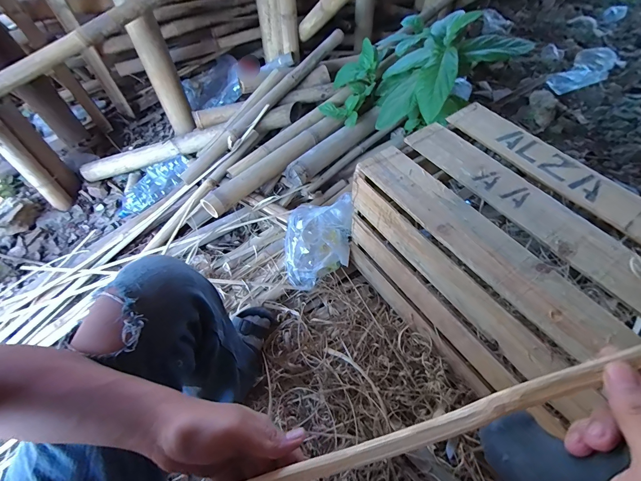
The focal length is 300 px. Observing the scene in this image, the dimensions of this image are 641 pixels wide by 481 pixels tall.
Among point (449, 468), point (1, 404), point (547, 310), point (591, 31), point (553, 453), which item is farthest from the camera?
point (591, 31)

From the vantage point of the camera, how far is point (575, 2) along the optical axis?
1.70m

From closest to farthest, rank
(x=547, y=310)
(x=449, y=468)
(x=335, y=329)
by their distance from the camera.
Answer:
(x=547, y=310)
(x=449, y=468)
(x=335, y=329)

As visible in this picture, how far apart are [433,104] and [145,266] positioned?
84.3 cm

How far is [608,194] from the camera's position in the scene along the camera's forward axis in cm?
52.7

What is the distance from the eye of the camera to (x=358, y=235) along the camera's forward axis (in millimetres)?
753

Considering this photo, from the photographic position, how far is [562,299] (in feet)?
1.40

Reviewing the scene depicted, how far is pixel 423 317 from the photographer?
2.288ft

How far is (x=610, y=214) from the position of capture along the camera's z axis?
1.669 feet

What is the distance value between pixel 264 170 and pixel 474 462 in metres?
0.85

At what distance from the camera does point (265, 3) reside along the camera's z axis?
3.690 feet

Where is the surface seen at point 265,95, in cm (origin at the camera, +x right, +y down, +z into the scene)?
(-20.1, -53.3, 111.9)

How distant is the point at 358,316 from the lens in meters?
0.77

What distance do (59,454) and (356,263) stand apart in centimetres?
65.8

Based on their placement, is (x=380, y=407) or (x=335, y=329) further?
(x=335, y=329)

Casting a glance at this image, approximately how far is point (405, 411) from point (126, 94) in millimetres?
1794

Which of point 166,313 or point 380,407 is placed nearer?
point 166,313

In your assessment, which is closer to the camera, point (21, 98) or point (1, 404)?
point (1, 404)

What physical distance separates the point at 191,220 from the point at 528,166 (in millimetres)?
915

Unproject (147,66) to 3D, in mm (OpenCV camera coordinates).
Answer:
(-613, -616, 1075)

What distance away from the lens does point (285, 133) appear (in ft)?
3.49

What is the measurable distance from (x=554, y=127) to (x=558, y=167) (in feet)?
2.81

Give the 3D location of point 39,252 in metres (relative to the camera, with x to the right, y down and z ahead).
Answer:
(-0.935, 0.041, 1.011)
